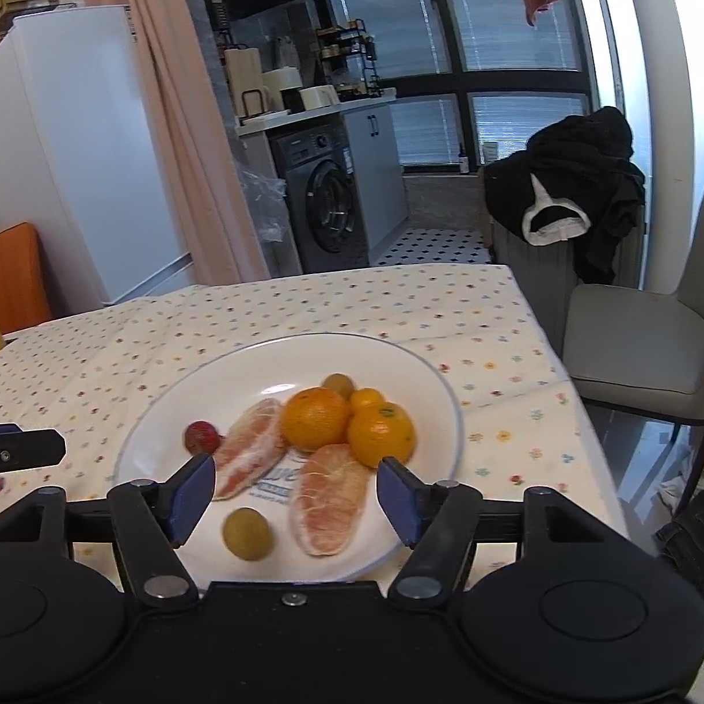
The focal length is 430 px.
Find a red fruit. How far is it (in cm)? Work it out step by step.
Location: (202, 438)
Endpoints: (183, 438), (221, 437)
Size in the image = sqrt((221 - 183)**2 + (438 - 437)**2) = 38 px
Physical size ~ 2.6 cm
Depth = focal length * physical size / size in the image = 430 * 2.6 / 38 = 29.4 cm
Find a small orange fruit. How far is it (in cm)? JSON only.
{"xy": [366, 397], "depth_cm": 26.0}
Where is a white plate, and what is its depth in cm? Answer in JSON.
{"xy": [280, 368], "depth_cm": 31.7}
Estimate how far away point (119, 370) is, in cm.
42.9
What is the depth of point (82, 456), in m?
0.323
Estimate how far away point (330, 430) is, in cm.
24.6
